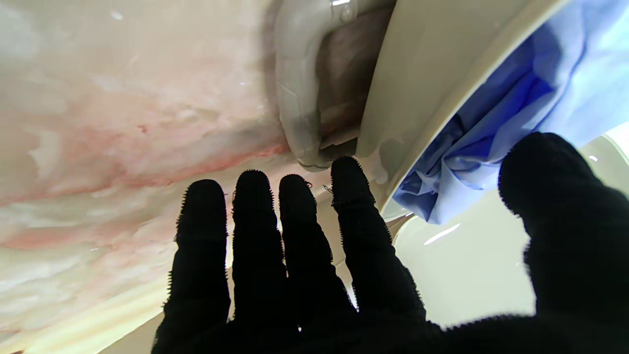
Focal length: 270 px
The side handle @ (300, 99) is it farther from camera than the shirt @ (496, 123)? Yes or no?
Yes.
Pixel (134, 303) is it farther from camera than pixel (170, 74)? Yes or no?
Yes.
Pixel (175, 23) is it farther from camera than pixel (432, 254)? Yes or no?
No.
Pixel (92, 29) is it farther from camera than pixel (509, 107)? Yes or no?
No.
